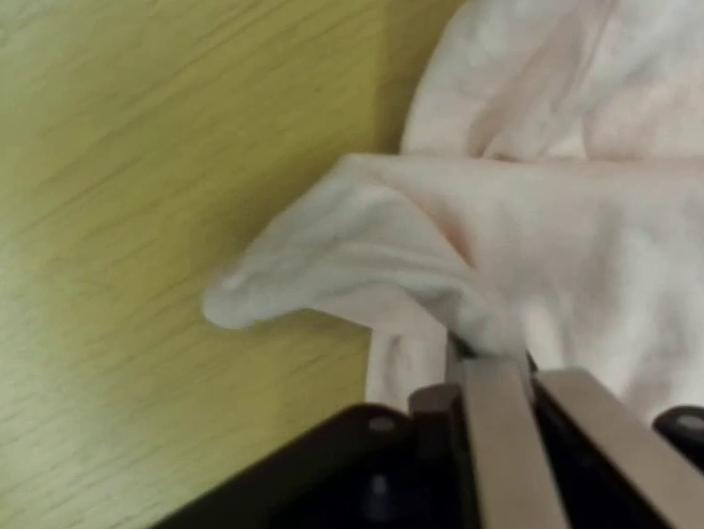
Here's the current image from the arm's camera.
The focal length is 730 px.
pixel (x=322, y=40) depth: 6.6 inches
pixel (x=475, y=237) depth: 6.3 inches
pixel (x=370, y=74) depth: 6.7 inches
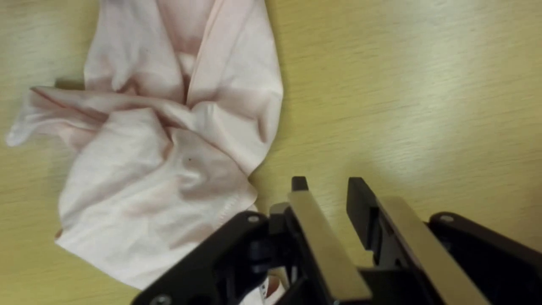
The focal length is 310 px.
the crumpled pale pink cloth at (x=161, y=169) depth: 9.1 inches
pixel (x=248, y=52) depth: 8.9 inches
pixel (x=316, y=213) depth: 4.8 inches
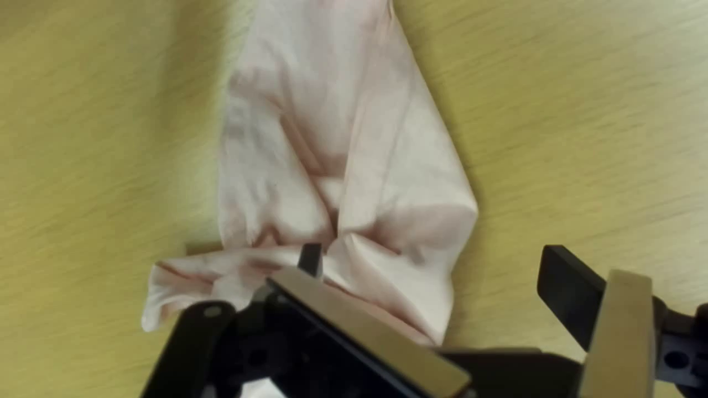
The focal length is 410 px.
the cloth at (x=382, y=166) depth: 8.0 inches
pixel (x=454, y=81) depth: 7.7 inches
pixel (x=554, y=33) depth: 7.0 inches
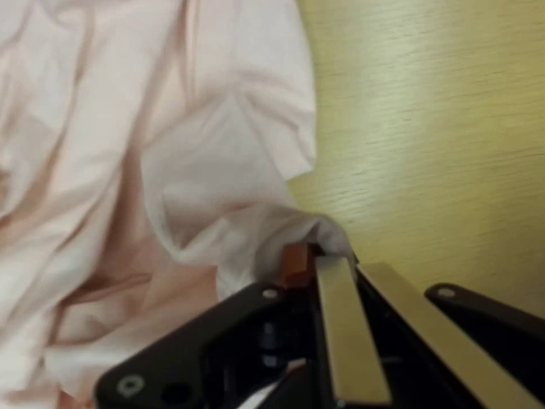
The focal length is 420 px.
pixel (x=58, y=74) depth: 7.5 inches
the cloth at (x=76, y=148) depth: 7.9 inches
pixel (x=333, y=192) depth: 10.4 inches
